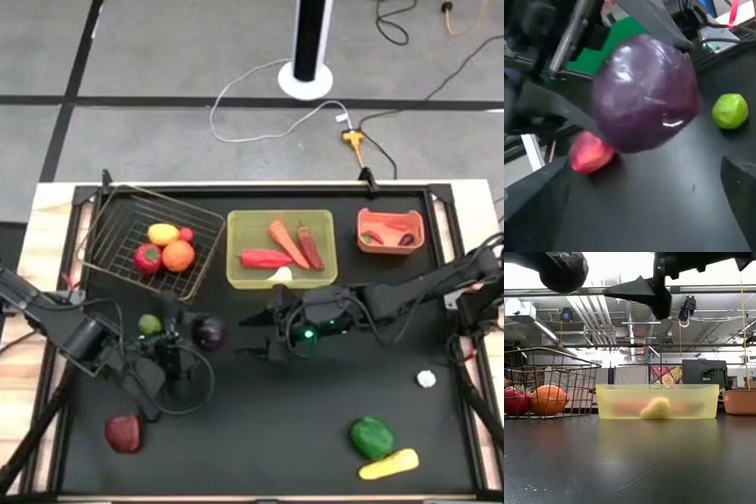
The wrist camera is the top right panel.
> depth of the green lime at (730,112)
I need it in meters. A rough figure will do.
0.34m
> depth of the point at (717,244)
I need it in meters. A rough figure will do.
0.26m
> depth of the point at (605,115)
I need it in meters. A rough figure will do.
0.12m
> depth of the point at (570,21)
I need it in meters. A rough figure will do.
0.17m
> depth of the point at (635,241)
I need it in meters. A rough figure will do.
0.31m
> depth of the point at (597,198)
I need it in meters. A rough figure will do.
0.39m
